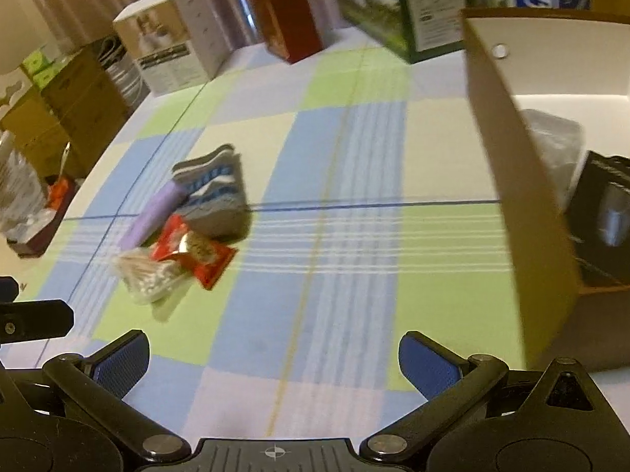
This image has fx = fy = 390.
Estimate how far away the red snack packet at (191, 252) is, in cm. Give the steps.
Physical size ≈ 7.0 cm
Edge pixels: (161, 234), (222, 271)
Size in the image = √((222 - 161)² + (271 - 234)²) = 71 px
Distance from the camera = focal length × physical size / size in the image = 390 × 7.0 / 71 = 38.5 cm
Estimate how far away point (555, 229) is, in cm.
15.2
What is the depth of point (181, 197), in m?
0.417
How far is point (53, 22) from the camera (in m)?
1.445
